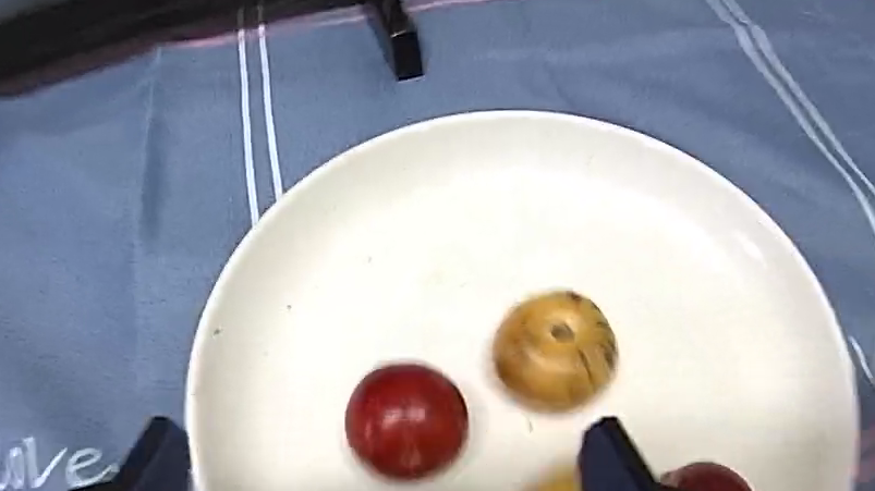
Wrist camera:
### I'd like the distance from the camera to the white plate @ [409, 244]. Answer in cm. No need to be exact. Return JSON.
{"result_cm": 29}

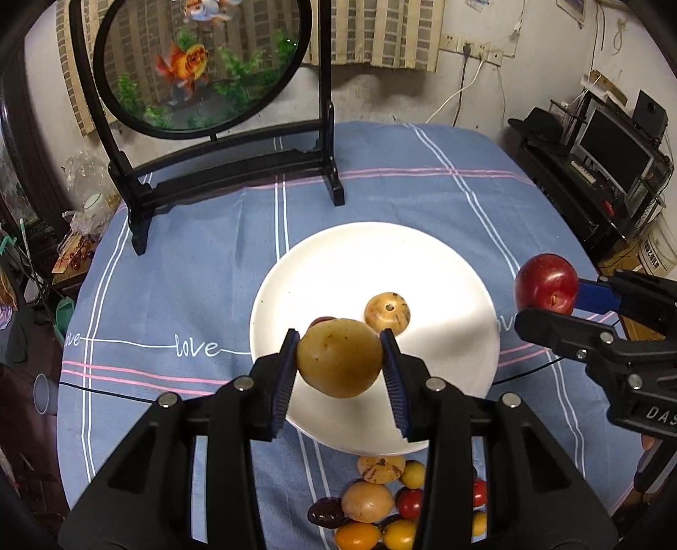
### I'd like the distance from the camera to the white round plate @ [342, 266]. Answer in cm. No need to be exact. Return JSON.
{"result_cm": 30}

